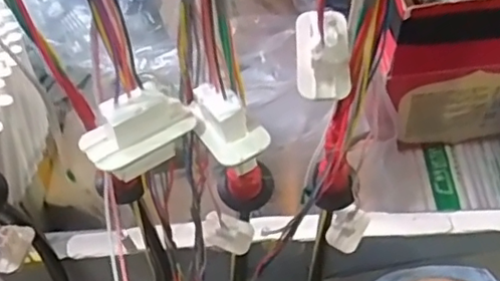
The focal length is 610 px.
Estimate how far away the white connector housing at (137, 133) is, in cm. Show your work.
Endpoints: (164, 93), (104, 172)
Real size ~ 3.5 cm
Size in the image = sqrt((164 - 104)**2 + (172 - 93)**2) = 99 px
Depth = focal length * real size / size in the image = 610 * 3.5 / 99 = 21.6 cm
